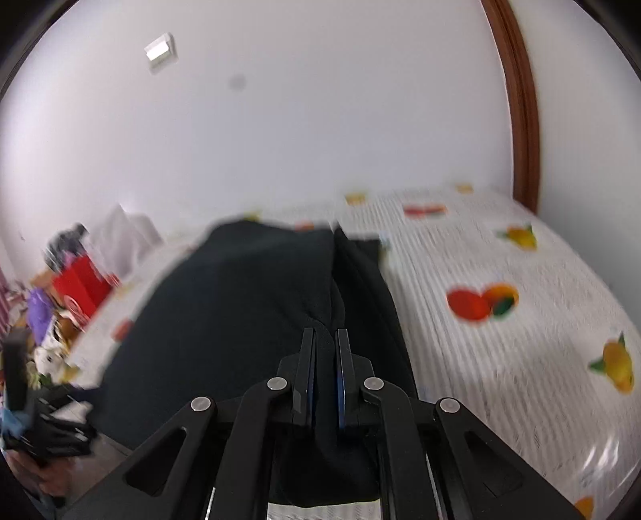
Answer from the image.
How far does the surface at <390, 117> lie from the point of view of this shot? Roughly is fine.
17 inches

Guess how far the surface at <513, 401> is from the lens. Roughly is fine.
5 inches

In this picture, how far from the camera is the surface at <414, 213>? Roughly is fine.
16 inches

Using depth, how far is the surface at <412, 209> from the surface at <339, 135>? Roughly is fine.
9 inches

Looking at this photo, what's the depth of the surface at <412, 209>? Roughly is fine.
17 inches

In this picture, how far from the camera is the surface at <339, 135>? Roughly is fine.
19 inches

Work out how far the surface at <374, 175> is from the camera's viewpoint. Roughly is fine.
21 inches

